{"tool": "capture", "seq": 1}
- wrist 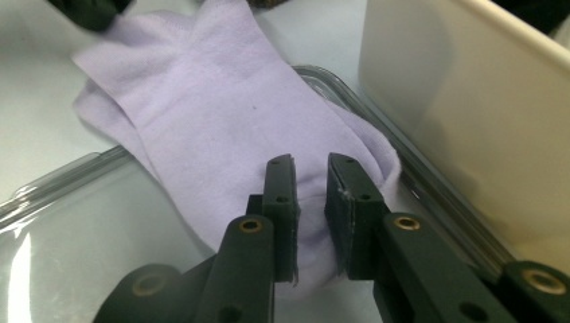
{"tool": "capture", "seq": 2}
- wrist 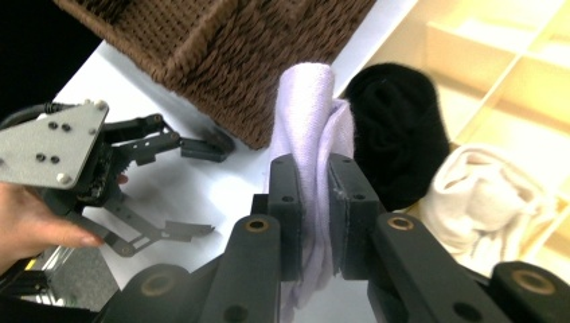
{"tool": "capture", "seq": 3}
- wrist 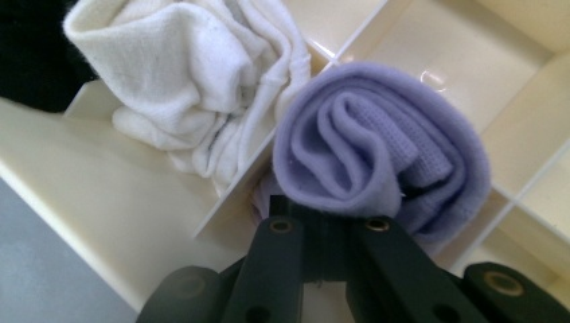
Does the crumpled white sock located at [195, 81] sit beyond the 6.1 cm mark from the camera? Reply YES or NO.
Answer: YES
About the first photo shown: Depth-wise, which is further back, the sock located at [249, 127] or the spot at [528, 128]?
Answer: The sock located at [249, 127]
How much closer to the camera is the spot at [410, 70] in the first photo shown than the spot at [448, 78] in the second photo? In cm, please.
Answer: 10.5 cm
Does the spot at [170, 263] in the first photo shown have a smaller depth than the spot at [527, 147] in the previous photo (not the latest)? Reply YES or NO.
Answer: YES
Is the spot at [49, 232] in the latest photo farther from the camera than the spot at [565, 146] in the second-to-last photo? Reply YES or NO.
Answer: NO
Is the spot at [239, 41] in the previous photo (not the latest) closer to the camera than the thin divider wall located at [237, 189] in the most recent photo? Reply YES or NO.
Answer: NO
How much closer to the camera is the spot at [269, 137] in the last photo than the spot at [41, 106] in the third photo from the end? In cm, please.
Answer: 8.6 cm
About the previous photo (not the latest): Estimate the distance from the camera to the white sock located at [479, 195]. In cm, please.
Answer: Approx. 14.0 cm
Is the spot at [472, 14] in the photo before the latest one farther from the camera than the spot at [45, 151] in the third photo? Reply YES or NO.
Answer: YES
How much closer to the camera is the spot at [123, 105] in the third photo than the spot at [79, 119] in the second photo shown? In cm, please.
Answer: 8.1 cm
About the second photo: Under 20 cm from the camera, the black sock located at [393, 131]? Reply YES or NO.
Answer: YES
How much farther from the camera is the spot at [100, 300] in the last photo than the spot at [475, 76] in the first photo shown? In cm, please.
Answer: 6.0 cm
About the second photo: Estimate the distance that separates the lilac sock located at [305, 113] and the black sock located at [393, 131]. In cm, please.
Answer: Approx. 7.6 cm
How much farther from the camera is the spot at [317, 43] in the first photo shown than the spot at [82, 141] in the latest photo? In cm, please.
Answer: 8.7 cm
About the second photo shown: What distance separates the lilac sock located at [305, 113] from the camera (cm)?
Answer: Approx. 9.3 cm
